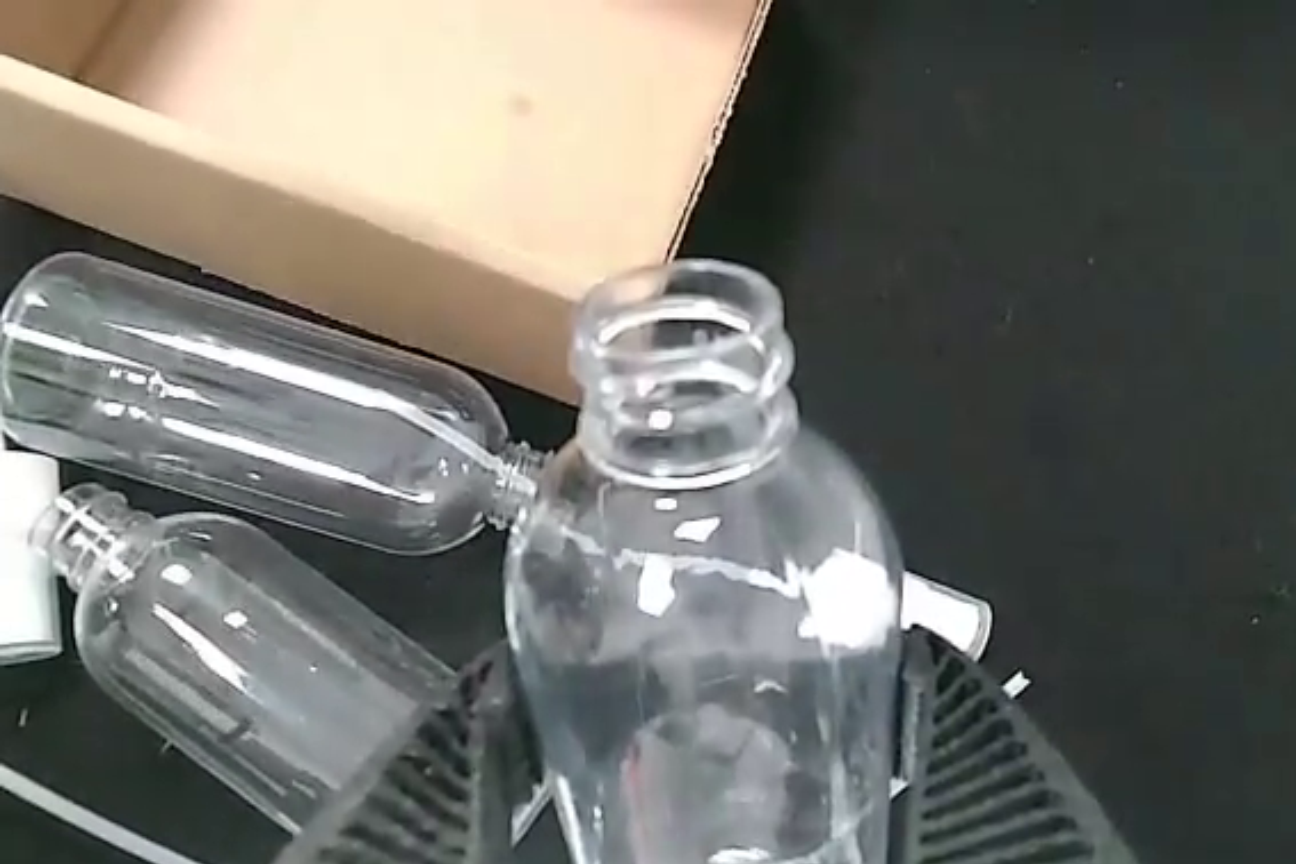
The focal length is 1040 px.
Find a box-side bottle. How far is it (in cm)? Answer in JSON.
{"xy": [252, 403], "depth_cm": 21.6}
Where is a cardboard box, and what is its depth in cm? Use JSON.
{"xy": [412, 138], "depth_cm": 27.7}
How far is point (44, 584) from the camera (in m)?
0.216
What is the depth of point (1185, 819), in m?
0.254
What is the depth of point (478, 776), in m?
0.109
